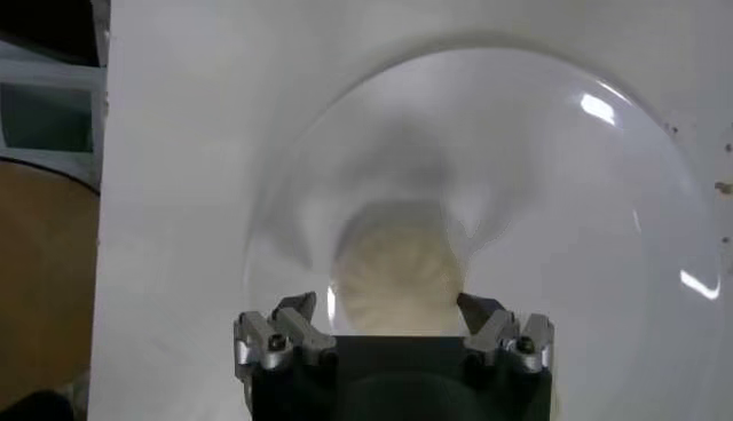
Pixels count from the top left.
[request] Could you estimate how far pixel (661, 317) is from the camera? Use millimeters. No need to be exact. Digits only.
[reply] 267
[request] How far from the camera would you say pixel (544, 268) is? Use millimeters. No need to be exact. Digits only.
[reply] 266
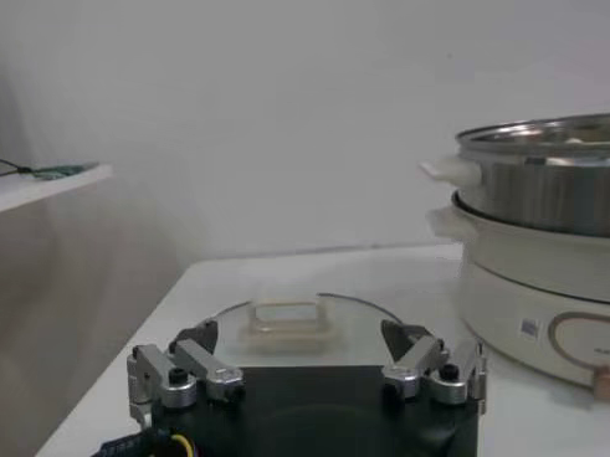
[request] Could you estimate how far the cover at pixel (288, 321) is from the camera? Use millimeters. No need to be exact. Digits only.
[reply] 470
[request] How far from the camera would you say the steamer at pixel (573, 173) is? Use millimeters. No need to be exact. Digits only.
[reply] 329
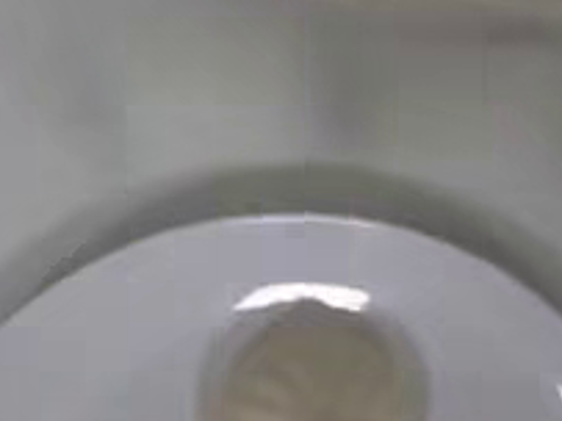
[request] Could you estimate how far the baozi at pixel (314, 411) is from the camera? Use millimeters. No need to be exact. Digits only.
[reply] 347
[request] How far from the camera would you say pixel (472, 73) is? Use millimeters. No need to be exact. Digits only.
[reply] 386
